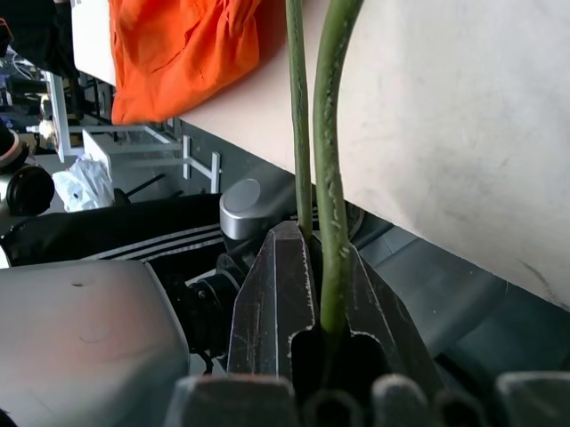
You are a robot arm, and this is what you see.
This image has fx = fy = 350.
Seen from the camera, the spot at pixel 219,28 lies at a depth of 16 cm.
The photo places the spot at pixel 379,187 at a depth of 14 cm.
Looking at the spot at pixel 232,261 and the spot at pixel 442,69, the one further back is the spot at pixel 232,261.
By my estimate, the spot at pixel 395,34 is 12 cm from the camera.
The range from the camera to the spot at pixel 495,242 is 11 cm.
